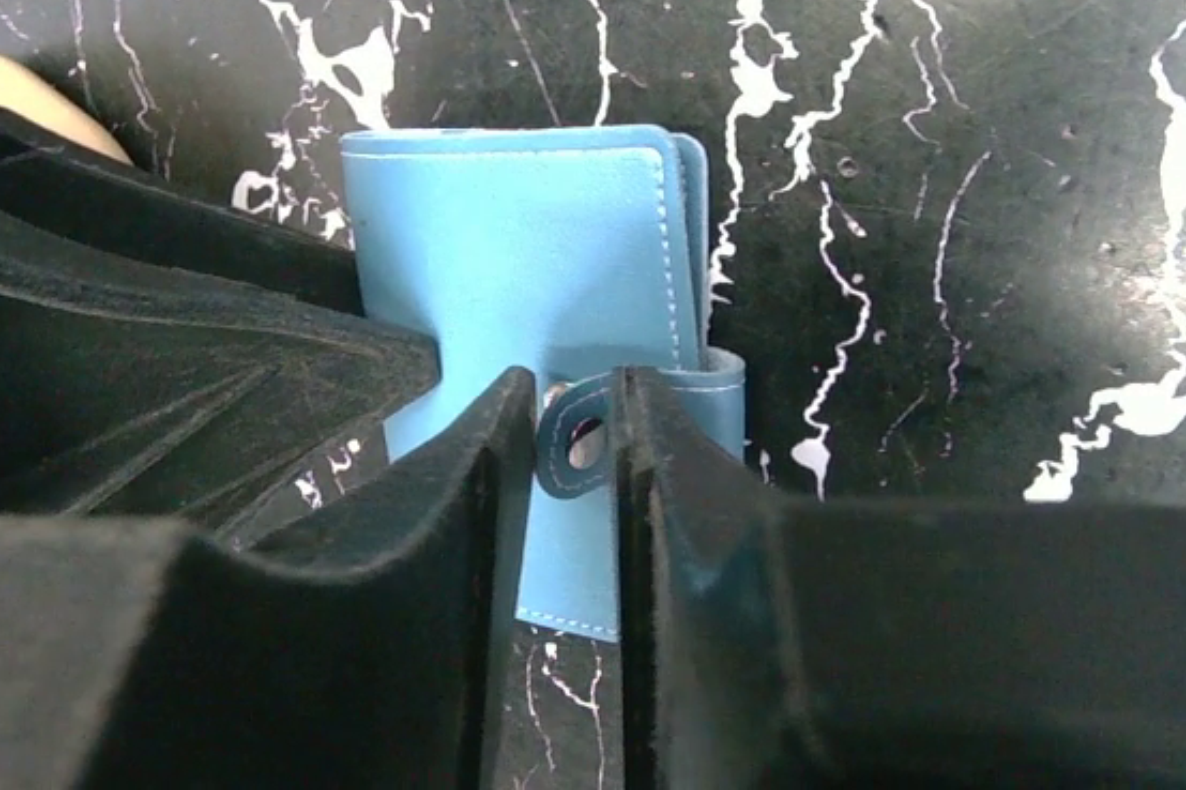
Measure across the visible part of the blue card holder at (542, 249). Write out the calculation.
Real span ~ 10.2 cm
Edge pixels: (518, 131), (604, 638)
Span in the image = sqrt((604 - 518)**2 + (638 - 131)**2) = 514 px
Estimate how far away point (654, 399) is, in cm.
12.2
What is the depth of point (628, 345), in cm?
15.0
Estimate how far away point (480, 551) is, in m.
0.096
